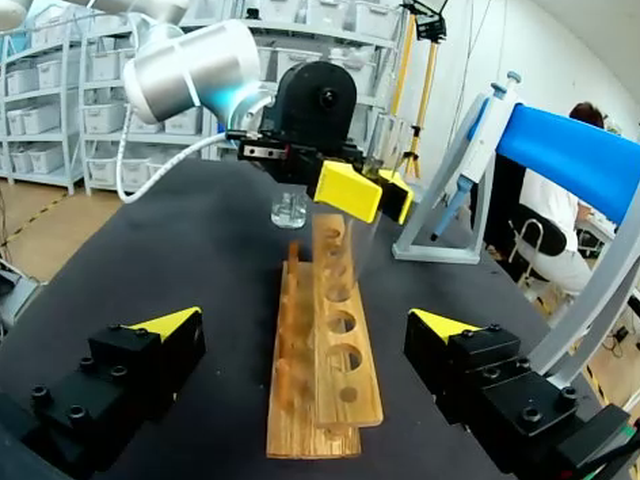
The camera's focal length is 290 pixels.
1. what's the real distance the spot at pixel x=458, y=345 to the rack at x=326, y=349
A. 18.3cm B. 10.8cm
B
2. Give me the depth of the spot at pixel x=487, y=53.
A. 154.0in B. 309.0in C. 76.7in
C
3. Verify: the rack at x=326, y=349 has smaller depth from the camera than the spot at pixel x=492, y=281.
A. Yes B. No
A
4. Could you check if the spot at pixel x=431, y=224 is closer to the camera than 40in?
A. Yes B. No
A
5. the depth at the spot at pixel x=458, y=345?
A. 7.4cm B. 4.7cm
A
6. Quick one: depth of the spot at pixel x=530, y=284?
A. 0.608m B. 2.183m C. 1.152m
C
